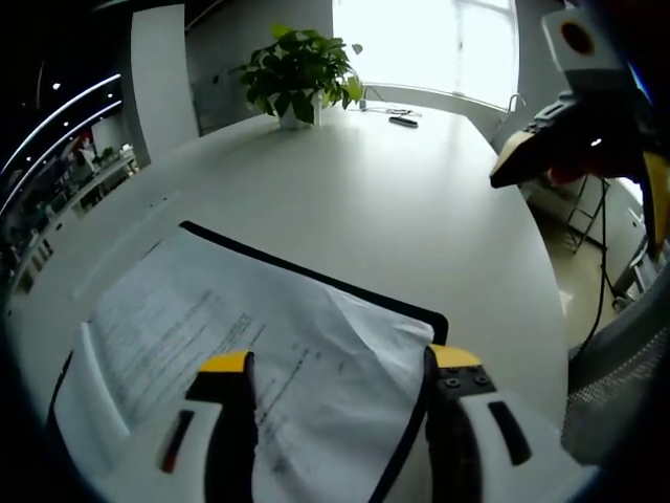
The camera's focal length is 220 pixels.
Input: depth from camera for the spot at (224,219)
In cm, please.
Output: 24.1
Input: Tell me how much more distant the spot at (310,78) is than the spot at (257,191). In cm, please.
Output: 11.3
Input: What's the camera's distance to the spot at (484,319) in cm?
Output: 13.5
